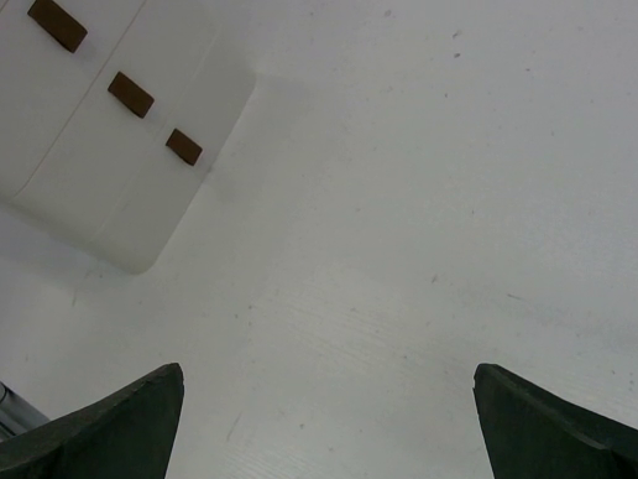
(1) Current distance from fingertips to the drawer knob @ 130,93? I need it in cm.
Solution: 38 centimeters
